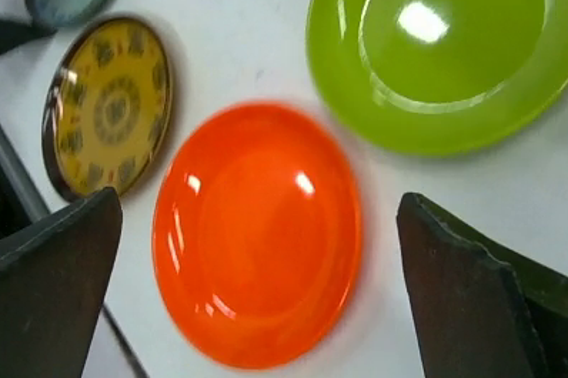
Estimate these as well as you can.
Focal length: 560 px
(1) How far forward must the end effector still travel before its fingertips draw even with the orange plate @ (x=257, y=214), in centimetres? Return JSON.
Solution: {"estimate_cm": 9.4}
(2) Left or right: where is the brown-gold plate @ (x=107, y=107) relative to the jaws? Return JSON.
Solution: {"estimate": "left"}
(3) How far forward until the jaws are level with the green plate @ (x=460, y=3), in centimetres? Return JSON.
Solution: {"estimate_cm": 14.8}
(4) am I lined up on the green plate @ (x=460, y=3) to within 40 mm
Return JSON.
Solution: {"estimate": false}
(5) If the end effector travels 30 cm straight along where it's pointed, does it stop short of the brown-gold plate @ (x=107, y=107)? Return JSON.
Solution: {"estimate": false}
